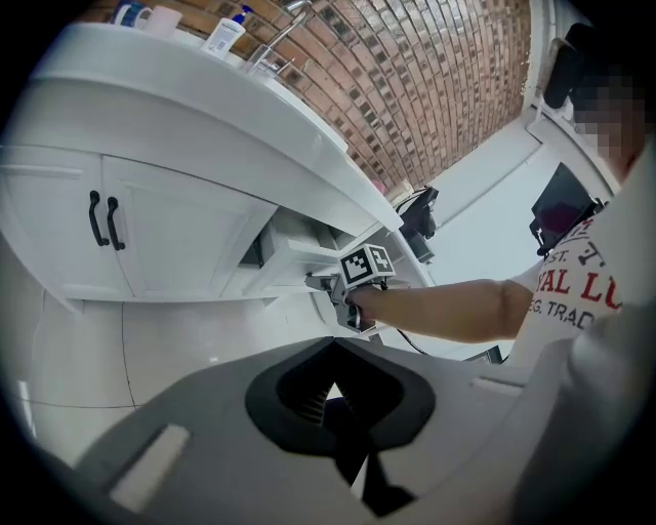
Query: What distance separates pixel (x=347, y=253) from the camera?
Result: About 28.5 cm from the camera.
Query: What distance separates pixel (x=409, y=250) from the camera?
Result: About 72.6 cm from the camera.
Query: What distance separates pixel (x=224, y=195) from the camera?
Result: About 20.5 cm from the camera.
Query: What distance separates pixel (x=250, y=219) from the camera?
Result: About 27.3 cm from the camera.
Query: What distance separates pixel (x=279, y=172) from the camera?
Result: About 21.3 cm from the camera.
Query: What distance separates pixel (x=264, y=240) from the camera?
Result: About 36.8 cm from the camera.
